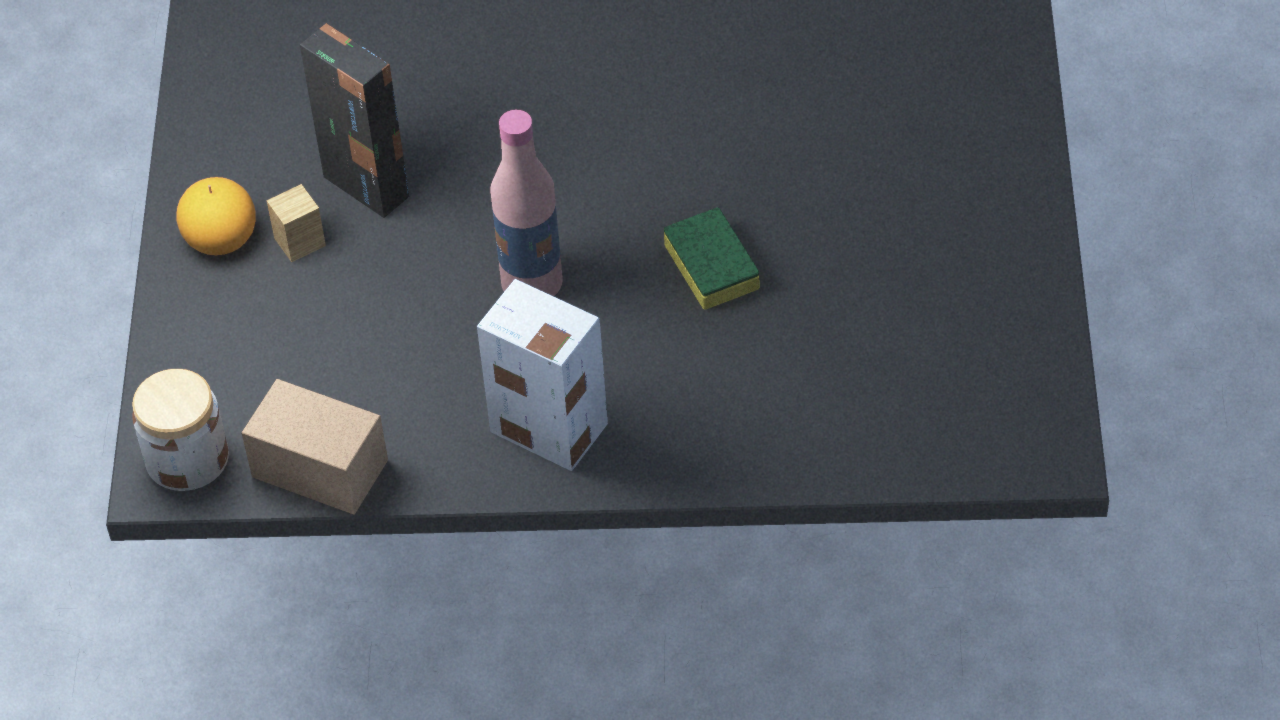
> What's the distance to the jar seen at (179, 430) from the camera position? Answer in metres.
2.81
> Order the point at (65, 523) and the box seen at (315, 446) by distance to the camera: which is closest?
box seen at (315, 446)
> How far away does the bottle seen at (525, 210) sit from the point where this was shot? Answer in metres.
2.89
